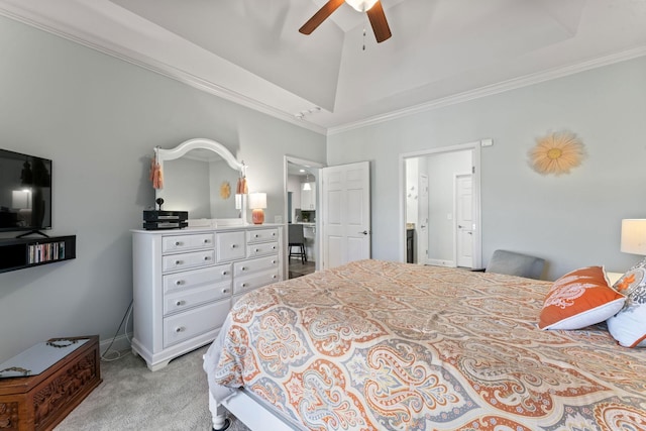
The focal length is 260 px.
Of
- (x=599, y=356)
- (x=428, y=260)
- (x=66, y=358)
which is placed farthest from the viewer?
(x=428, y=260)

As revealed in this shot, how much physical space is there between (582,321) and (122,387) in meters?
2.73

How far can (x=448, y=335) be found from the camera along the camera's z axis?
100 cm

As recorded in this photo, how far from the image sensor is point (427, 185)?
5902mm

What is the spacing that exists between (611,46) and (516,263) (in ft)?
7.08

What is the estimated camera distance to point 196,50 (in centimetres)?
232

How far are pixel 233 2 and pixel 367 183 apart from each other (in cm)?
266

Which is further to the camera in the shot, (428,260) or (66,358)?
(428,260)

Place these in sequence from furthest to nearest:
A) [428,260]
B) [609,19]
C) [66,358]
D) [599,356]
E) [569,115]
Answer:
[428,260]
[569,115]
[609,19]
[66,358]
[599,356]

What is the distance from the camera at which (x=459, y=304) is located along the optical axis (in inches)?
54.3

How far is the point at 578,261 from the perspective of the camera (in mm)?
2633

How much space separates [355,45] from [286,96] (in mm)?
1021

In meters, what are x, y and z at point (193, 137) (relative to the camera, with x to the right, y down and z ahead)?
(-1.43, -0.86, 2.85)

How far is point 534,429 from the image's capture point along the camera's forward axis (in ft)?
2.13

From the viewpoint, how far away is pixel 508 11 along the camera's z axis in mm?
2303

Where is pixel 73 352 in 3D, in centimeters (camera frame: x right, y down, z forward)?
(-163, 90, 169)

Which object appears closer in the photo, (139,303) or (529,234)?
(139,303)

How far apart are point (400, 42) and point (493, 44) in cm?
90

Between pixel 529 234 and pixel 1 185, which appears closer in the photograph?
pixel 1 185

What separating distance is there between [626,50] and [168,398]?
478 centimetres

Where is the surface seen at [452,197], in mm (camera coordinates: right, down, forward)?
(2817, -395, 5609)

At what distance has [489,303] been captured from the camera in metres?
1.40

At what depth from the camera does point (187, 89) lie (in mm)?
2797
